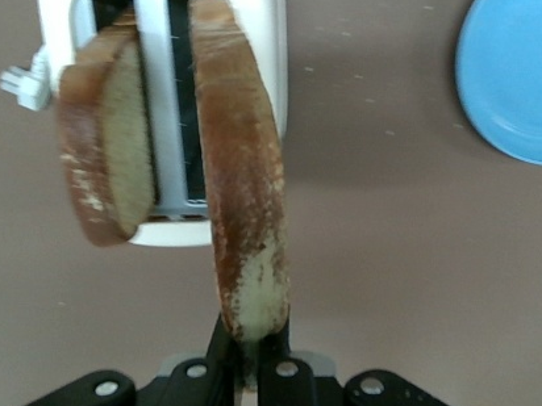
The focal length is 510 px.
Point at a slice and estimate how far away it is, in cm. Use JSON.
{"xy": [238, 137], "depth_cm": 11.7}
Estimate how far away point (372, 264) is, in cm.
51.6
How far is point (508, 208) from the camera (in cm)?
49.4
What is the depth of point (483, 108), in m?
0.449
